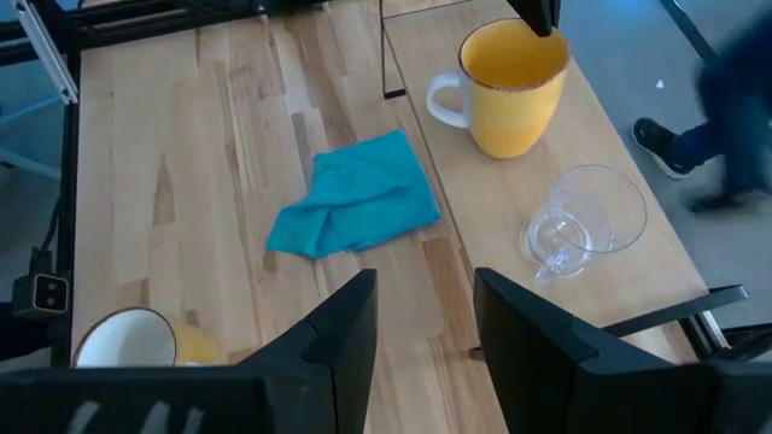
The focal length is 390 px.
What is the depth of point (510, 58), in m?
0.36
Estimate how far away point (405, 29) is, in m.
0.47
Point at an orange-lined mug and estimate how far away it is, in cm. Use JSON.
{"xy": [510, 77], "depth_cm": 36.7}
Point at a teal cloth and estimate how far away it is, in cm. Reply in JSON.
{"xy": [368, 203], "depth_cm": 52.7}
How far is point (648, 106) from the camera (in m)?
1.65
